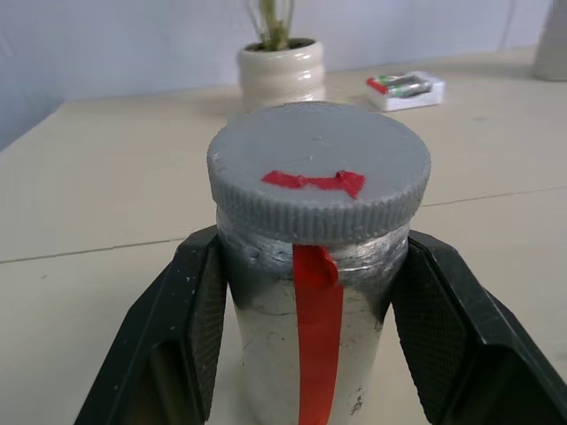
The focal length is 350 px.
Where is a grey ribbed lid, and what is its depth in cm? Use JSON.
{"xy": [310, 139], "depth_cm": 7.9}
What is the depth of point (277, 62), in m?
0.367
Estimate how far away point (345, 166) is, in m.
0.069
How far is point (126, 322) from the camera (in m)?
0.063
